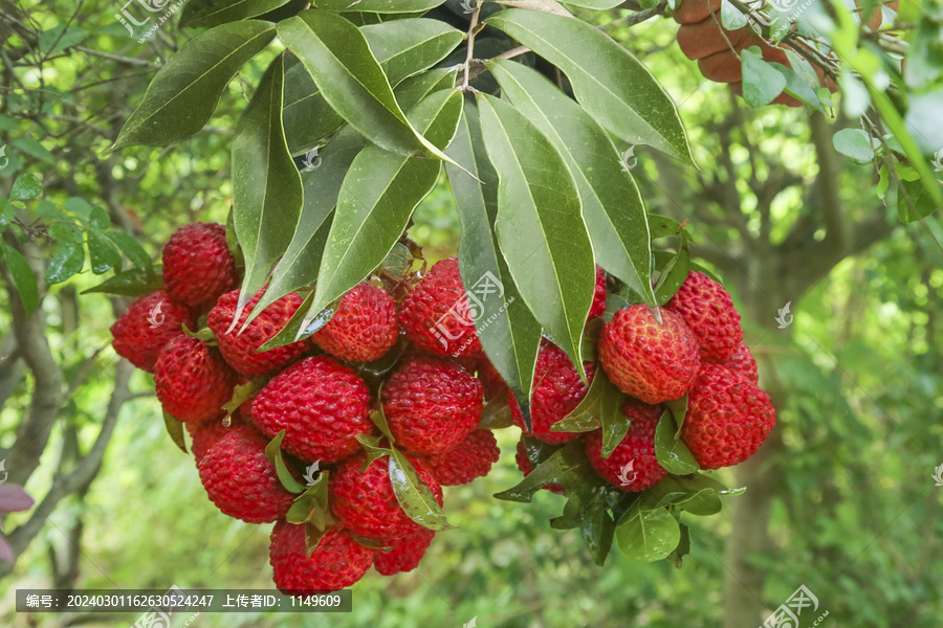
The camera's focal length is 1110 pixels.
Estimate the distance from the camera to the dense lychee bunch at (416, 401).
(A) 110.7 centimetres
(B) 32.2 centimetres
(C) 17.3 centimetres
(D) 59.7 centimetres
Answer: B
How far does the camera sit from the red lychee fruit at (315, 409)?
(A) 31.6 centimetres
(B) 19.0 centimetres
Answer: A
distance camera the long lanceolate leaf at (483, 260)
(A) 15.4 centimetres
(B) 8.0 centimetres
(C) 57.4 centimetres
(D) 29.7 centimetres
Answer: D
distance camera the point at (548, 200)
(A) 28.4 centimetres
(B) 15.0 centimetres
Answer: A
Which sits in front relative to the camera, the point at (695, 326) or the point at (506, 135)?
(A) the point at (695, 326)
(B) the point at (506, 135)
Answer: B
What depth would a depth sensor at the camera report for the point at (717, 390)?
(A) 33.0 centimetres
(B) 18.0 centimetres
Answer: A
What is the Euclidean distance between the red lychee fruit at (315, 409) and the long lanceolate leaf at (483, 260)?
(A) 45.6 centimetres
(B) 23.9 centimetres
(C) 6.6 centimetres
(D) 12.5 centimetres
Answer: C
